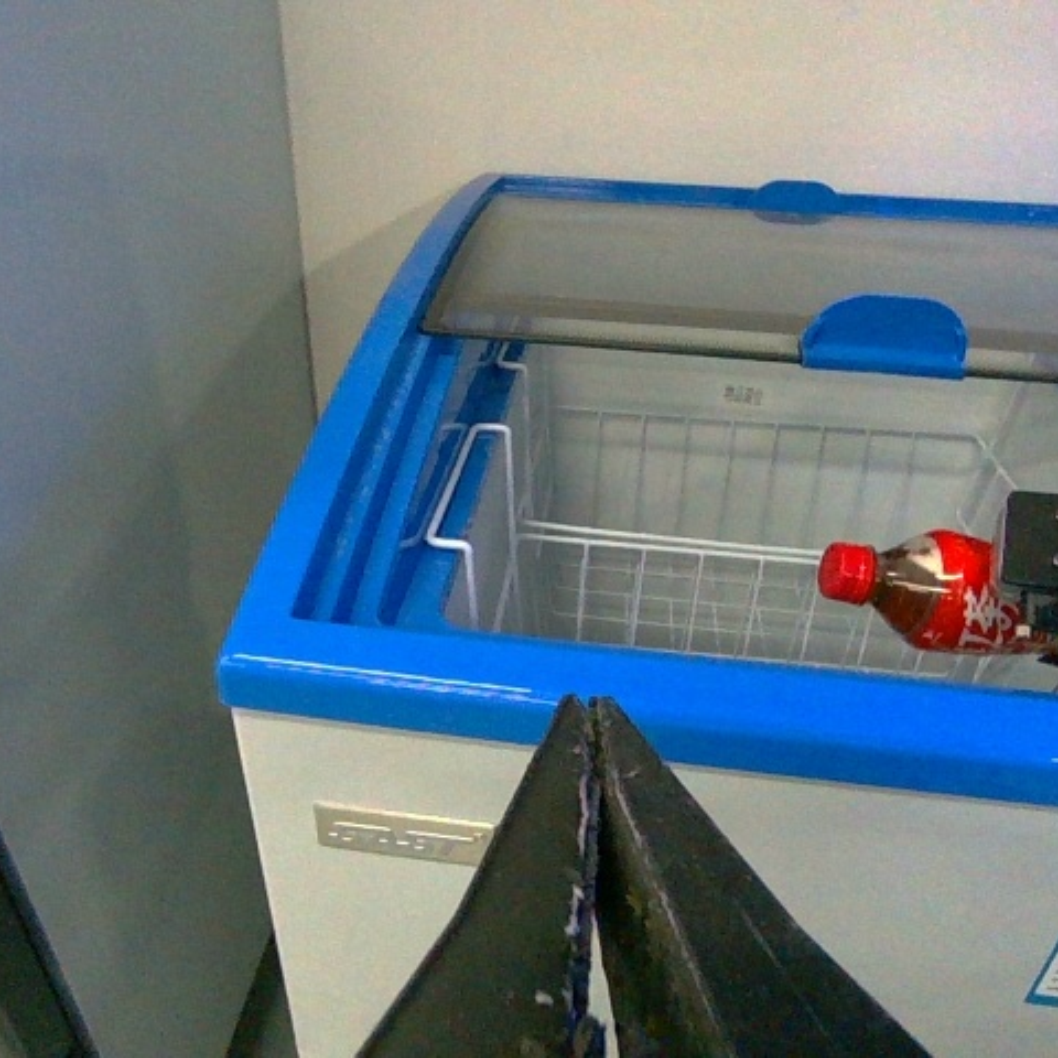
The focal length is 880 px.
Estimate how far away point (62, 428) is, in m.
0.487
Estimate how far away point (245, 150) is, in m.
0.693
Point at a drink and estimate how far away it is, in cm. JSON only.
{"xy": [929, 591], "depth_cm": 38.4}
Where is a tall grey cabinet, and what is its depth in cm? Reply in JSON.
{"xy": [23, 441], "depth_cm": 45.4}
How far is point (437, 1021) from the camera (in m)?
0.058
